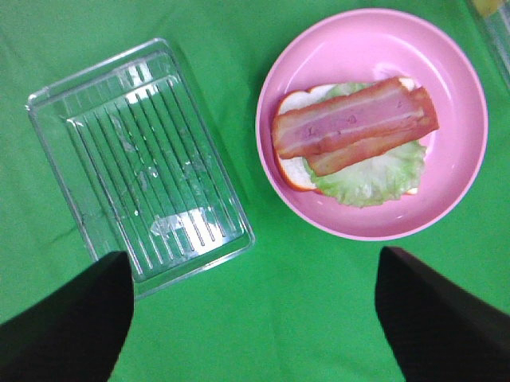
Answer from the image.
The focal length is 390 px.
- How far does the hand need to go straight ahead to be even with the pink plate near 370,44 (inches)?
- Approx. 11.5 in.
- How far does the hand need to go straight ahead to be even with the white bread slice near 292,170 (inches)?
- Approx. 9.4 in.
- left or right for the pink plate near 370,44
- Right.
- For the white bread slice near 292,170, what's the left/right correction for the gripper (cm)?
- Right by 4.0 cm.
